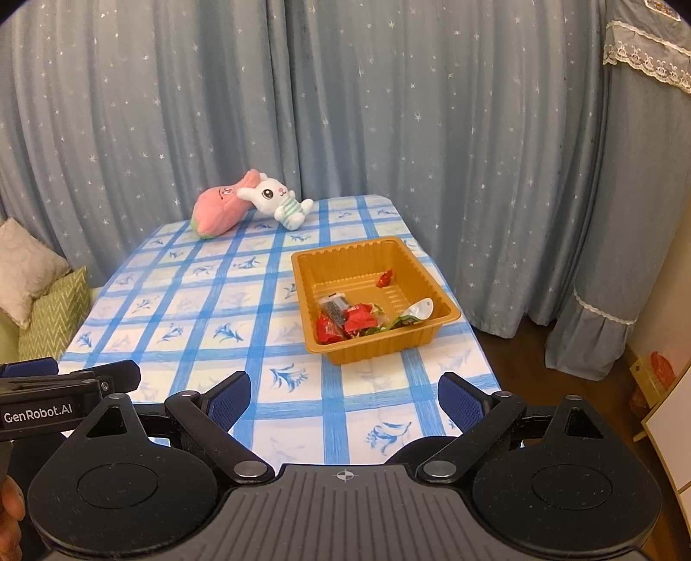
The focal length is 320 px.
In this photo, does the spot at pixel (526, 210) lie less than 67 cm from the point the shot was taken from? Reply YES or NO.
NO
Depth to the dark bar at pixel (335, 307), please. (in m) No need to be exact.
0.52 m
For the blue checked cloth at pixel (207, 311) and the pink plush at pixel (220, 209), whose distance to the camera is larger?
the pink plush
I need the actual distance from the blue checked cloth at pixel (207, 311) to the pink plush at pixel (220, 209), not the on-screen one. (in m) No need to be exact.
0.33 m
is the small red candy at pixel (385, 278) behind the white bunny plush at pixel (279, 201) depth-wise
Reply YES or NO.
NO
